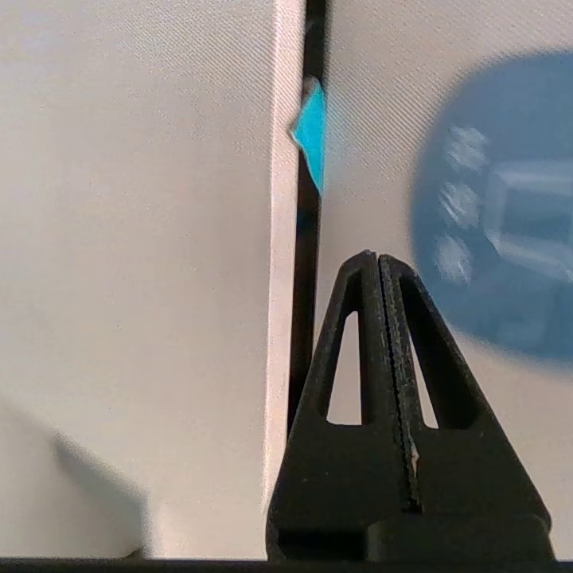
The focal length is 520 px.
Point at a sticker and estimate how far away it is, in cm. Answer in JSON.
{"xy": [563, 180], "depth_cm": 14.6}
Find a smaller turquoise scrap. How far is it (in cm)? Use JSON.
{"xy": [308, 132], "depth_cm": 19.7}
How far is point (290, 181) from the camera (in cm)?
20.7
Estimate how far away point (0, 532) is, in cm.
68.2
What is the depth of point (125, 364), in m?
0.308
